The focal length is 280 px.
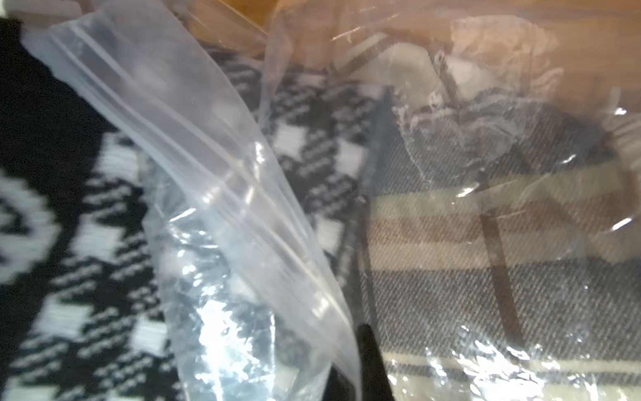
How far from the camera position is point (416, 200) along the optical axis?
14.6 cm

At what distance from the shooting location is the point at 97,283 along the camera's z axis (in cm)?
12.2

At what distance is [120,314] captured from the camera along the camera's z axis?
4.79 inches

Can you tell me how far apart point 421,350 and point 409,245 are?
46 millimetres

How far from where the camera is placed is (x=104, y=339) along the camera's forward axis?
119mm

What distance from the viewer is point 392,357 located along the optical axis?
0.137m

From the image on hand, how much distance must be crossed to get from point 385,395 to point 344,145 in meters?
0.109

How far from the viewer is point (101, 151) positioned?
0.403 ft

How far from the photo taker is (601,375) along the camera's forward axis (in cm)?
10.9

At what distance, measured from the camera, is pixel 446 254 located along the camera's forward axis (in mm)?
137

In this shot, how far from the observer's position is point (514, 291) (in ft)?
0.411

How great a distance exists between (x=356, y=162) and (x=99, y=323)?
0.128m

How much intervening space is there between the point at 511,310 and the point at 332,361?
0.097 m

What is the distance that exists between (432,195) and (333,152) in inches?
2.26

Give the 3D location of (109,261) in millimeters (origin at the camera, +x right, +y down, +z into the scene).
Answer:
(-86, 23, 124)

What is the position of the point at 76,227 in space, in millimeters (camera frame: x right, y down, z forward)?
(-96, 9, 120)

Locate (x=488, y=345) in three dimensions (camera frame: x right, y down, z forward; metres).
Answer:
(0.078, 0.062, 0.124)
